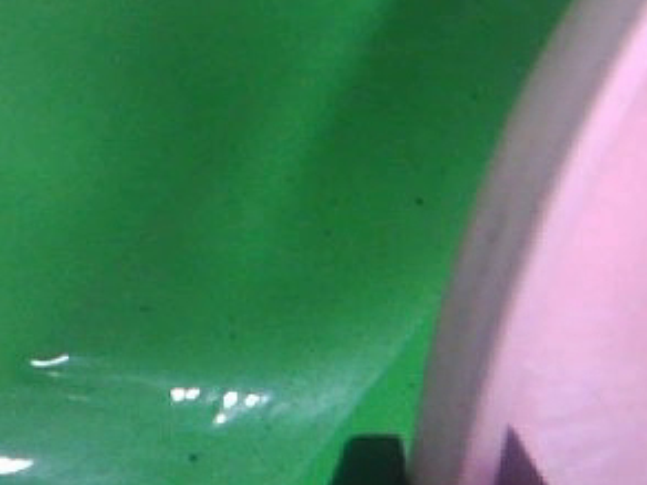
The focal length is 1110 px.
What is the depth value of point (466, 107)? I need it in cm. Just the number.
21.4
So how far away from us is point (331, 211) in this picture? I need it in cm. Just the number.
20.9
Can you tell how far point (614, 211) is from the camera? I need it in cm. Just the number.
11.5
For this image, determine the depth of point (322, 364). I need it in cm. Just the number.
21.7
Give the depth of point (189, 401) relative to the camera. I need it in cm. Just the number.
20.8
How far is point (430, 74) from where the picture was taken? I need it in cm. Just the number.
20.9
How far does the camera sit from point (87, 315)? I need it in cm. Just the number.
19.5
